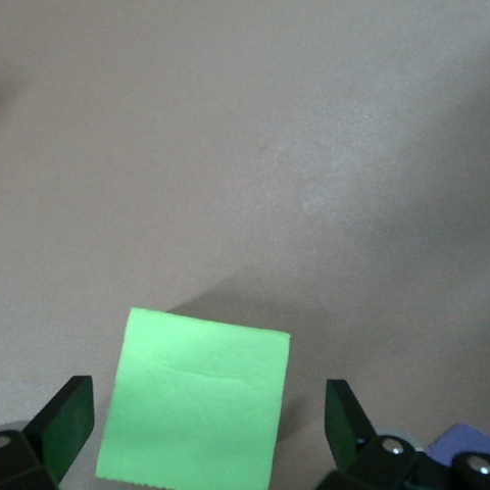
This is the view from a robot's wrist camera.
- State which side of the image the purple block located at (462, 439) should be moved toward to align with the gripper.
= left
- Hey, how would you shift the green block located at (195, 403) so it ends up where the purple block located at (462, 439) is? Use the camera's left/right, up/down and forward/back. (in centimeters)
= right 12.0; down 3.4; forward 4.2
